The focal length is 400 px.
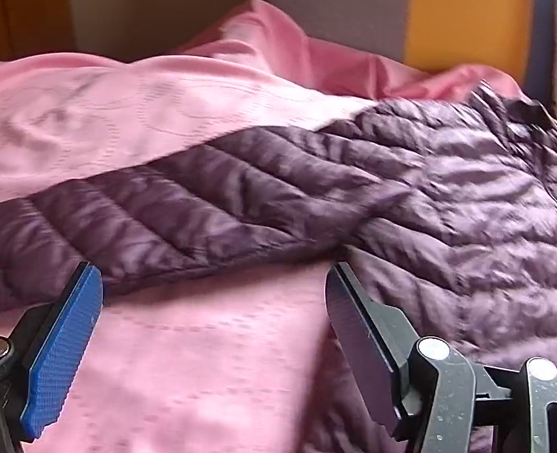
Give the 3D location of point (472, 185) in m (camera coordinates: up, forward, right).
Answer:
(0.032, 0.344, 0.183)

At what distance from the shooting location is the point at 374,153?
1.153ft

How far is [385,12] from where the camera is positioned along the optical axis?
894mm

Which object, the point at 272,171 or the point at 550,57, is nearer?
the point at 272,171

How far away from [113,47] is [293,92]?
3.842 feet

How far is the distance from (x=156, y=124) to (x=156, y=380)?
0.964 feet

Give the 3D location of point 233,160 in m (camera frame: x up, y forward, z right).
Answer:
(0.058, 0.347, -0.039)

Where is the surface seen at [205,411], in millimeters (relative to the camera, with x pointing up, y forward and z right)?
(-105, 207, -37)

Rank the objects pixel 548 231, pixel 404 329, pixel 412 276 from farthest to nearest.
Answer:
pixel 548 231, pixel 412 276, pixel 404 329

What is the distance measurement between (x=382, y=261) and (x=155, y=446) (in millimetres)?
183

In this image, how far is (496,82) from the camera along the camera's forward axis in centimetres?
86.5

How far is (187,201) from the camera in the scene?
0.31m

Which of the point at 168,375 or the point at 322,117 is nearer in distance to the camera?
the point at 168,375

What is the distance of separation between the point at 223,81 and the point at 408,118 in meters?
0.25

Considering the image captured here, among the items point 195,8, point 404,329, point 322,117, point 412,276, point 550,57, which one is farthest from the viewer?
point 195,8

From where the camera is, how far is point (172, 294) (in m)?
0.27

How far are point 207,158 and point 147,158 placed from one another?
73 mm

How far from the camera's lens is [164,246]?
0.896 ft

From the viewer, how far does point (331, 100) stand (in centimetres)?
48.6

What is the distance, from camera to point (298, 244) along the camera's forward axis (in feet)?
0.93

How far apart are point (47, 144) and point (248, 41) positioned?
0.50m

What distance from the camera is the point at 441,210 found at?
31.6cm

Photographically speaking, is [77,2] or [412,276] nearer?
[412,276]
